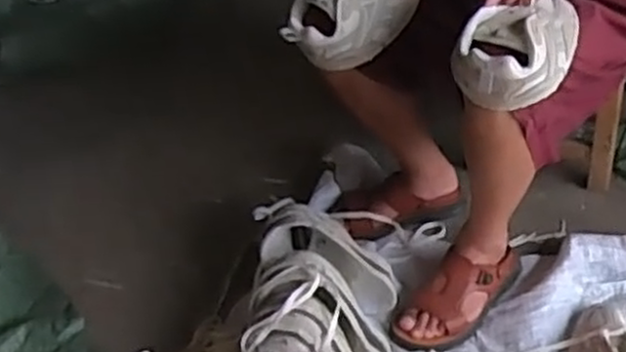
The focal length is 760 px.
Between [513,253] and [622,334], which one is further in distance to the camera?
[513,253]

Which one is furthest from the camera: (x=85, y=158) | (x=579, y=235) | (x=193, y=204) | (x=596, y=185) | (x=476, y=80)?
(x=85, y=158)

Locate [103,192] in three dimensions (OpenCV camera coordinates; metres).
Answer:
(-0.562, 0.041, 2.219)

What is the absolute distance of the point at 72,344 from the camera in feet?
5.63

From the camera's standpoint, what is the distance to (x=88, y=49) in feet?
8.59

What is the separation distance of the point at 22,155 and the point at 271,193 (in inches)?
44.14

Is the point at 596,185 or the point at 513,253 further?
the point at 596,185

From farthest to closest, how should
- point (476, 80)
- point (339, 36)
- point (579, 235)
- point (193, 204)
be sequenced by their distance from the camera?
1. point (193, 204)
2. point (579, 235)
3. point (339, 36)
4. point (476, 80)

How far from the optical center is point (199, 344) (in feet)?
5.02

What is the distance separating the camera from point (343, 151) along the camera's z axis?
1841 mm

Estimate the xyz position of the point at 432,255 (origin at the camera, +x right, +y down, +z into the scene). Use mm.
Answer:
(252, 166, 1567)

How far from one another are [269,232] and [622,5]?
0.80m

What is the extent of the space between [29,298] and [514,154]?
128.0 cm

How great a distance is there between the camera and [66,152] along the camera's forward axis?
8.304 ft

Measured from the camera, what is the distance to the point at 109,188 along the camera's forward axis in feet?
7.28

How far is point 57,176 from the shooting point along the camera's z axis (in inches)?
96.32

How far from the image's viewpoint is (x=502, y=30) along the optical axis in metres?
0.98

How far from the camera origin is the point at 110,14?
2.62 metres

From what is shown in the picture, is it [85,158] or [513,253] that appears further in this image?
[85,158]

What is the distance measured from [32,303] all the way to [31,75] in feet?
3.48

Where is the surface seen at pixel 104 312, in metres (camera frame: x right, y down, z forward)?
(-0.442, 0.294, 1.777)

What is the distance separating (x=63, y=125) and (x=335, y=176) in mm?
1247

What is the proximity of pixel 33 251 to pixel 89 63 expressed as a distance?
816mm
